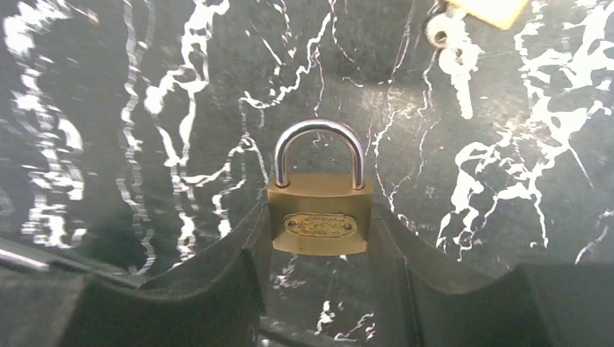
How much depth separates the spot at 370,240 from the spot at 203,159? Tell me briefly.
Just about 16.0 centimeters.
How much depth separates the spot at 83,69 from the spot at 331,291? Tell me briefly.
Just about 4.2 centimeters.
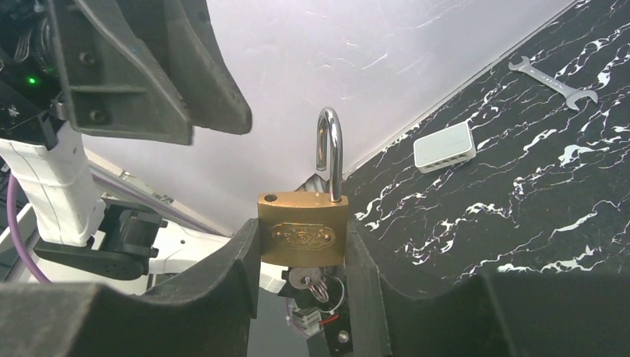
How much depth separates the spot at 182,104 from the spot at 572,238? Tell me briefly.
Just about 27.3 centimeters.
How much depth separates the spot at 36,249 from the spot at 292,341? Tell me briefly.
Just about 22.9 centimeters.
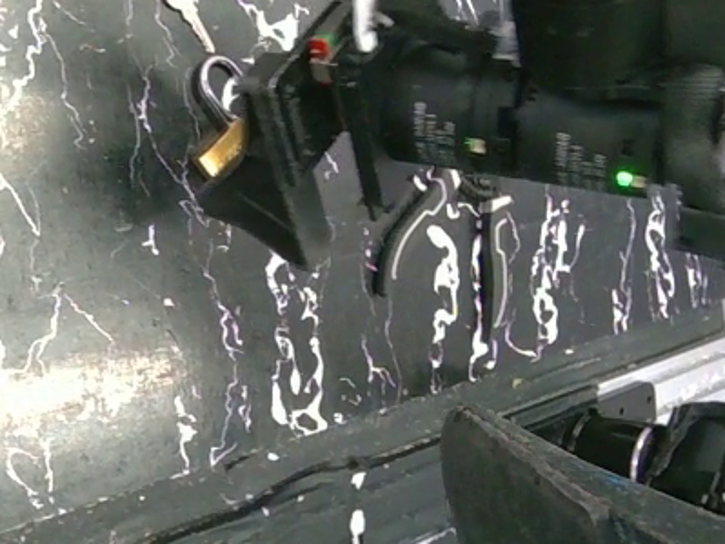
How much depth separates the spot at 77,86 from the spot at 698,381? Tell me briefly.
Just about 39.5 centimeters.
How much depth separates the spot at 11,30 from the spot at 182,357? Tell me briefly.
Just about 6.4 centimeters.
